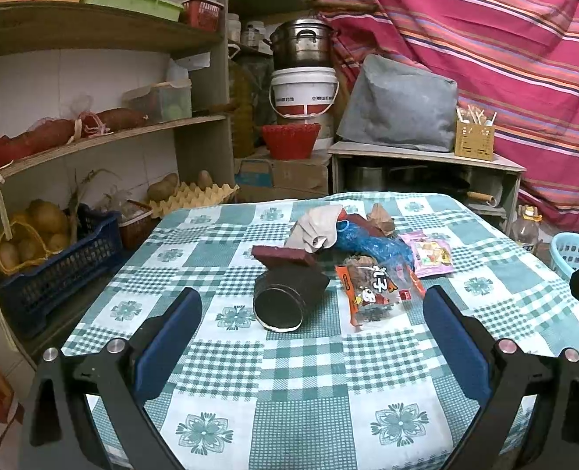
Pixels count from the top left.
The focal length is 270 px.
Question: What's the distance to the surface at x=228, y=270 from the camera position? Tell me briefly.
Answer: I'd estimate 0.401 meters.

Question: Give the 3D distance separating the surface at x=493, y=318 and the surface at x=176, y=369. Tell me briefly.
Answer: The distance is about 0.356 meters.

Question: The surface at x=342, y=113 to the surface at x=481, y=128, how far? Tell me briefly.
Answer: Straight line: 0.638 meters.

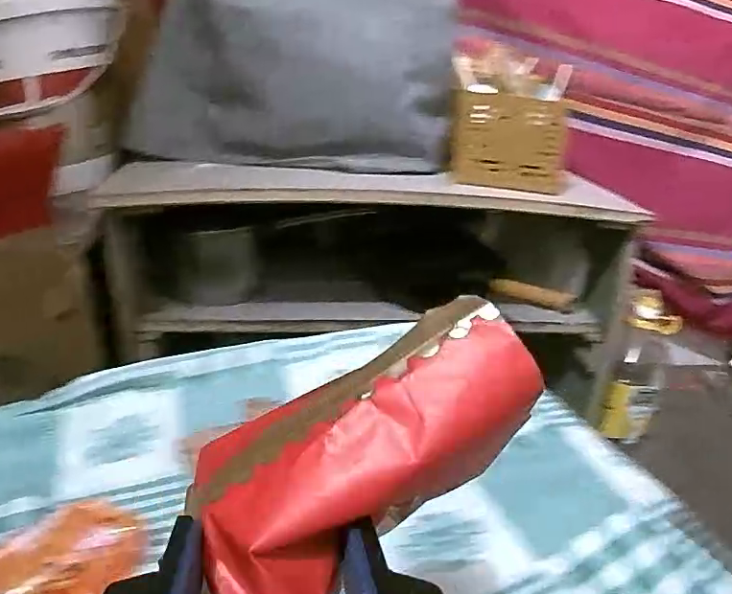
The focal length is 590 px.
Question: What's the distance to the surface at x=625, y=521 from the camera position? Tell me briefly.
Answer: I'd estimate 0.302 meters.

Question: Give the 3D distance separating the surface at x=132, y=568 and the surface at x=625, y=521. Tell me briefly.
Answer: The distance is about 0.271 meters.

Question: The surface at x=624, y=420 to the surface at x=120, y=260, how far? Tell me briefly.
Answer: Straight line: 0.986 meters.

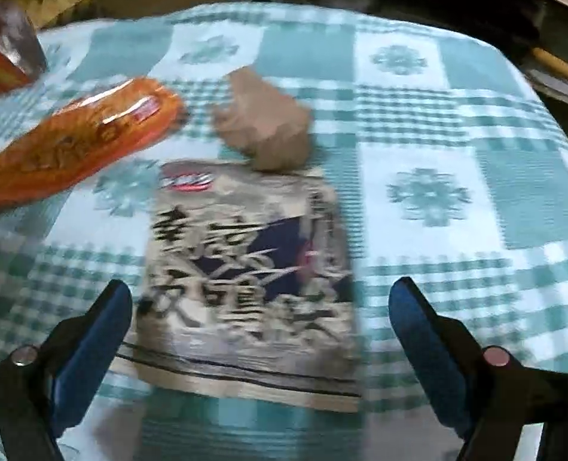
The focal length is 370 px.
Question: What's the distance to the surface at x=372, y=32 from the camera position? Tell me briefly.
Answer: I'd estimate 0.295 meters.

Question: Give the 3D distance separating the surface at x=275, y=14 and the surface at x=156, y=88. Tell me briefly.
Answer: The distance is about 0.148 meters.

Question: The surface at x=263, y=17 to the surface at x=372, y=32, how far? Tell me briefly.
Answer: Straight line: 0.101 meters.

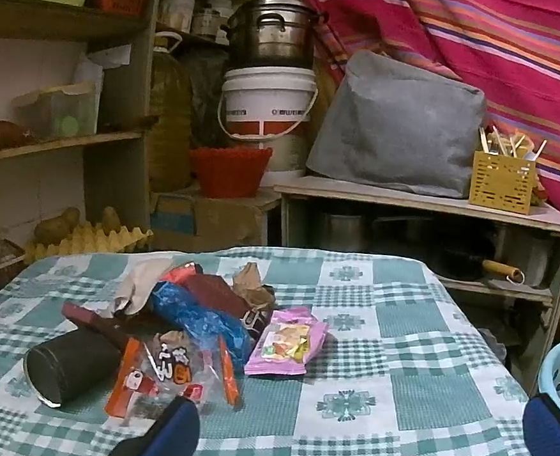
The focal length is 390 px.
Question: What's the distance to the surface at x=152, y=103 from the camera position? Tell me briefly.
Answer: I'd estimate 1.051 meters.

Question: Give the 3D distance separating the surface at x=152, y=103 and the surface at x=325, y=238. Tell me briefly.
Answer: The distance is about 0.637 meters.

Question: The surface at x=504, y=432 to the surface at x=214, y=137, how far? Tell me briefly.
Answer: Straight line: 1.214 meters.

